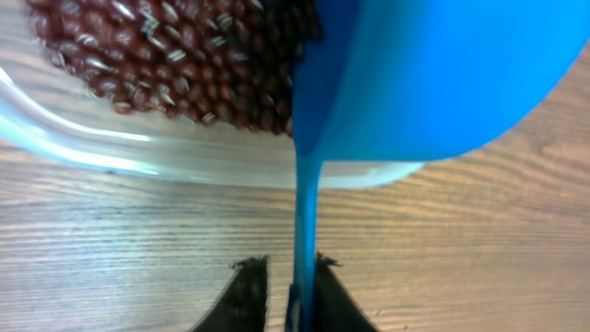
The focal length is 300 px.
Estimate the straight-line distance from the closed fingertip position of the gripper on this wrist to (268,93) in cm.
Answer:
6.4

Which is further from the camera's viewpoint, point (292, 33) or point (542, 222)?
point (542, 222)

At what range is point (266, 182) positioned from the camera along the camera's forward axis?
0.18m

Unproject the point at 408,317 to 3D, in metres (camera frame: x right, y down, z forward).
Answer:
(0.106, 0.140, 0.272)

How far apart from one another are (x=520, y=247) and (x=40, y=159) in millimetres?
370

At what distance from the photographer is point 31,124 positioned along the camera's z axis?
0.14 metres

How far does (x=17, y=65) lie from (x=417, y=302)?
31.7 centimetres

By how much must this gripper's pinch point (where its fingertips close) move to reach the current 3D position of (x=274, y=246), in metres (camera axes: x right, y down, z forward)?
(-0.012, 0.020, 0.107)

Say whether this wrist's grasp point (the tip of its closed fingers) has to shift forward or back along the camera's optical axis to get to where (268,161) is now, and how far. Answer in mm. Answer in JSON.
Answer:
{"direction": "forward", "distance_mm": 83}

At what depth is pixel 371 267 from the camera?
23.5cm

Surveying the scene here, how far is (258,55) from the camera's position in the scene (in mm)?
107

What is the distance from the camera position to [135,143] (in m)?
0.15

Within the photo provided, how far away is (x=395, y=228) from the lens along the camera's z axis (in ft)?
0.74

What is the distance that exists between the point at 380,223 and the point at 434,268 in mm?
82

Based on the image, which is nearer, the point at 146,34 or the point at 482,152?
the point at 146,34

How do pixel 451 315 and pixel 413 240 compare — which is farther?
pixel 451 315

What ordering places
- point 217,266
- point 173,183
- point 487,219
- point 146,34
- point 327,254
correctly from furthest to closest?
point 487,219, point 327,254, point 217,266, point 173,183, point 146,34

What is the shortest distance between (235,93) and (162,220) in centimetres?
10.4

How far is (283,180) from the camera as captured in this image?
185mm

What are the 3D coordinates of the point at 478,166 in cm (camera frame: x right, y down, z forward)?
(14.0, 0.1, 22.3)

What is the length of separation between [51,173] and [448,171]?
24.5 centimetres

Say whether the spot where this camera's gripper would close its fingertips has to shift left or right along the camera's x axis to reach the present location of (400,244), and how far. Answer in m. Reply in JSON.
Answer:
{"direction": "right", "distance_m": 0.085}

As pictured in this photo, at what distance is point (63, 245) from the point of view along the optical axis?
6.47 inches

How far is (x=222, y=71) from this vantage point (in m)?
0.11

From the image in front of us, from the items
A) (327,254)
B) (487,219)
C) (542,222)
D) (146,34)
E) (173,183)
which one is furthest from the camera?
(542,222)

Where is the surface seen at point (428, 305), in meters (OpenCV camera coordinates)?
(0.125, 0.130, 0.273)

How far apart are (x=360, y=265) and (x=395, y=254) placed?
0.097 feet
